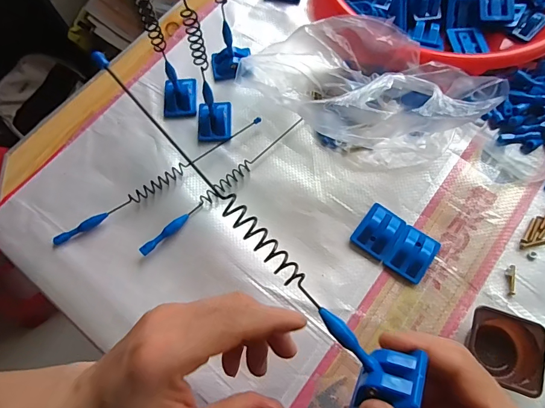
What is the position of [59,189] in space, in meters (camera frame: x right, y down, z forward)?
(-0.213, -0.014, 0.375)

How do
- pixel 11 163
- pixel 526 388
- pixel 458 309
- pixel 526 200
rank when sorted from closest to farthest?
pixel 526 388
pixel 458 309
pixel 526 200
pixel 11 163

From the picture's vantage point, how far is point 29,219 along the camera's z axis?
361 millimetres

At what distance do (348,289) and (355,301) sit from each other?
0.039 feet

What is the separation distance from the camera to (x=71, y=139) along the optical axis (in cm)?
39.6

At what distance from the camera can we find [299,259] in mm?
338

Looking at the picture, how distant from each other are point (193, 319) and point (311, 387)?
0.150 m

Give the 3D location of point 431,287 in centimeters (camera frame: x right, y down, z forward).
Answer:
(13.8, 7.2, 32.5)

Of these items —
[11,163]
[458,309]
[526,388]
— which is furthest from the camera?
[11,163]

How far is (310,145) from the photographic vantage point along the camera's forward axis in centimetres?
38.1

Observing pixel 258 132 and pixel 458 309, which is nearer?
pixel 458 309

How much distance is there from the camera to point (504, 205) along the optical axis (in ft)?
1.144

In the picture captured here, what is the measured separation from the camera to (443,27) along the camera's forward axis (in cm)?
41.0

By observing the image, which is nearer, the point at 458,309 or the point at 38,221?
the point at 458,309

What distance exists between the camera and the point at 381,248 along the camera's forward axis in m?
0.332

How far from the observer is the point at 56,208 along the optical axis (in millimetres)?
368

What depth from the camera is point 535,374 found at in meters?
0.278

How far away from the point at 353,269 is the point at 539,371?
15.3cm

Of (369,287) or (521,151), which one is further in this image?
(521,151)

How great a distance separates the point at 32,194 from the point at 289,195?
0.255 m

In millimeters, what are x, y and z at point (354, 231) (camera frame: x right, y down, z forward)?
(75, 26, 343)

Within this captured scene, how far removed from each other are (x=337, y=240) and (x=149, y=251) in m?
0.172
